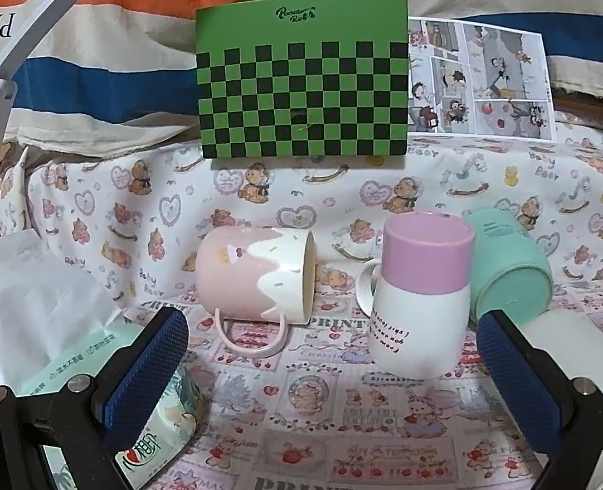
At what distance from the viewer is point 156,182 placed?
0.324m

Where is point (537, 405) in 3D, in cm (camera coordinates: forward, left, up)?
(6.3, -5.6, -4.2)

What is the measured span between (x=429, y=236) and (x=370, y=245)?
0.395ft

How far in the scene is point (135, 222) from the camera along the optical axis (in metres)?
0.347

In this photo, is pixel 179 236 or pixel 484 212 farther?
pixel 179 236

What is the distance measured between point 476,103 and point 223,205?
30.7 centimetres

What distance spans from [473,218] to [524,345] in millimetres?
232

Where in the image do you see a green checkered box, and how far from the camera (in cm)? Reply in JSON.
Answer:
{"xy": [304, 83], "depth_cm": 24.5}

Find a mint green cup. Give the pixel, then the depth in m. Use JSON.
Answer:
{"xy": [506, 271], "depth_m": 0.223}

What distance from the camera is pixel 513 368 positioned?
78mm

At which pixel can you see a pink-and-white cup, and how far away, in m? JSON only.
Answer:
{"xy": [422, 301], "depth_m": 0.208}

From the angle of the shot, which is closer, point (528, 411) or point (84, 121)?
point (528, 411)

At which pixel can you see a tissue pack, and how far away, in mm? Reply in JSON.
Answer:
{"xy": [82, 361], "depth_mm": 159}

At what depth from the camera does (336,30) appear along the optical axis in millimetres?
222

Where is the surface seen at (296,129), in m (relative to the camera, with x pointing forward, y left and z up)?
(0.263, 0.005, 0.092)

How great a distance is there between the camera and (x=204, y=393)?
225 mm

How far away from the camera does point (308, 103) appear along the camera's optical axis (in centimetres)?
25.2

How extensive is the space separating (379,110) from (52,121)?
34.7cm

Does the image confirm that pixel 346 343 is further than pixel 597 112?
No

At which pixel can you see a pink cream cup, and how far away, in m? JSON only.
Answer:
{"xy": [255, 282], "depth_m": 0.262}

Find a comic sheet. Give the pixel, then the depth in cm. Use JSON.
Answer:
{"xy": [481, 81], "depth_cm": 33.5}

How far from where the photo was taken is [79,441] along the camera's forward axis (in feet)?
0.173

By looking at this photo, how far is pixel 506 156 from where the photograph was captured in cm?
26.6
